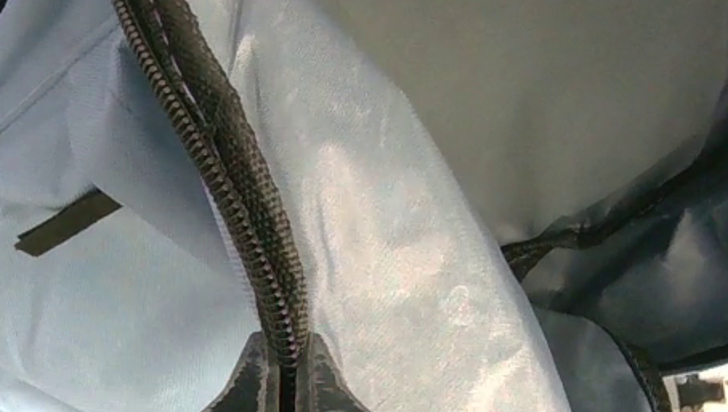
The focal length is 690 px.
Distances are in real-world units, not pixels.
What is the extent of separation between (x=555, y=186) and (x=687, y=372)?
0.13m

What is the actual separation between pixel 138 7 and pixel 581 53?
26.1 centimetres

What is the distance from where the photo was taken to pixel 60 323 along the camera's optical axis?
0.906ft

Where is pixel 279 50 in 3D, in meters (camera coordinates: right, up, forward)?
(-0.023, 0.042, 0.190)

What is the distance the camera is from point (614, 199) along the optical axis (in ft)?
1.26

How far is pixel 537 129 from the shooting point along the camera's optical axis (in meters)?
0.35

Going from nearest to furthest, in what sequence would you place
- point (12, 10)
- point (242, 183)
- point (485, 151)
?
point (242, 183) → point (12, 10) → point (485, 151)

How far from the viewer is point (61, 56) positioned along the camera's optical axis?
22.9cm

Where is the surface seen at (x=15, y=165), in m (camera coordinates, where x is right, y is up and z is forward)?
(-0.125, 0.015, 0.240)

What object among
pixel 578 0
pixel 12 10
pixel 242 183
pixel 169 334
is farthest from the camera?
pixel 578 0

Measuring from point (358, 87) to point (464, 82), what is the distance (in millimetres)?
140

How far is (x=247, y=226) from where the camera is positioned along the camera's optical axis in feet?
0.36

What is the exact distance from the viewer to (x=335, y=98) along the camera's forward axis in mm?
199

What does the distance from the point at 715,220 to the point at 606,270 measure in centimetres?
6.5

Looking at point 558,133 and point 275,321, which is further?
point 558,133

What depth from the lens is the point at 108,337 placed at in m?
0.28

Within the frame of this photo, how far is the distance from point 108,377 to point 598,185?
265 millimetres

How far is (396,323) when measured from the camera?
0.20m

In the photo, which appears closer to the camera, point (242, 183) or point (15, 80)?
point (242, 183)

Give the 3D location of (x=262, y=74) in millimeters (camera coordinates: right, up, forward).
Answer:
(-27, 35, 186)

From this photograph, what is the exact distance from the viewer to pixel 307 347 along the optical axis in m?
0.12

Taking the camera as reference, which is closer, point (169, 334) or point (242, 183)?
point (242, 183)

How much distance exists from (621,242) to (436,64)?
0.508ft
